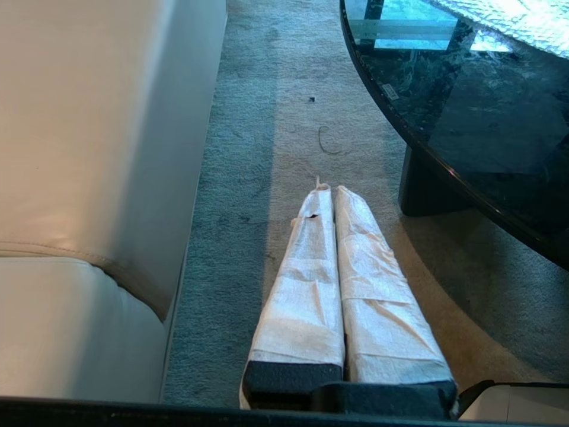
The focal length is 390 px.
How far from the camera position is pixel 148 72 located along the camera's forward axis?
0.495 m

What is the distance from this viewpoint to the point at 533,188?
37.2 centimetres

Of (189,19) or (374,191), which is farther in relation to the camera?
(374,191)

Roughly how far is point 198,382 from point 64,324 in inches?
16.90

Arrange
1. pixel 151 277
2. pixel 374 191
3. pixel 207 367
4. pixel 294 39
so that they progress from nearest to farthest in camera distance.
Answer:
pixel 151 277
pixel 207 367
pixel 374 191
pixel 294 39

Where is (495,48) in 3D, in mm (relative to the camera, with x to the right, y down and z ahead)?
(266, -208, 475)

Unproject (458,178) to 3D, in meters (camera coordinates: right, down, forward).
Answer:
(0.176, -0.035, 0.383)

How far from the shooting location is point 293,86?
109.1 cm

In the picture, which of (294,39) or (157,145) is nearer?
(157,145)

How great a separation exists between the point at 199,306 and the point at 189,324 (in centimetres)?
3.9

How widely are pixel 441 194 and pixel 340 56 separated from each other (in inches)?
23.43

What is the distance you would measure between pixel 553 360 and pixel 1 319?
0.854 m

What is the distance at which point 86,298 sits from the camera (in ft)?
1.186

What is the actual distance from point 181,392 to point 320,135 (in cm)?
67.0

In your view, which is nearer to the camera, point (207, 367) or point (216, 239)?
point (207, 367)

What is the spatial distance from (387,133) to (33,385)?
2.930 feet

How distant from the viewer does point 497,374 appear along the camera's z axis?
68.4 centimetres

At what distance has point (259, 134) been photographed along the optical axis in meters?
1.007

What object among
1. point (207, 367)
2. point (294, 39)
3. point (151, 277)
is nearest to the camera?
point (151, 277)

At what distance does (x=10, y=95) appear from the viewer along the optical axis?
456mm

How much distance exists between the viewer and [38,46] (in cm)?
49.2

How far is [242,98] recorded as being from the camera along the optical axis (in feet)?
3.530

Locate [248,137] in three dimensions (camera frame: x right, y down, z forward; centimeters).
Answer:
(-9.5, -19.7, 100.6)
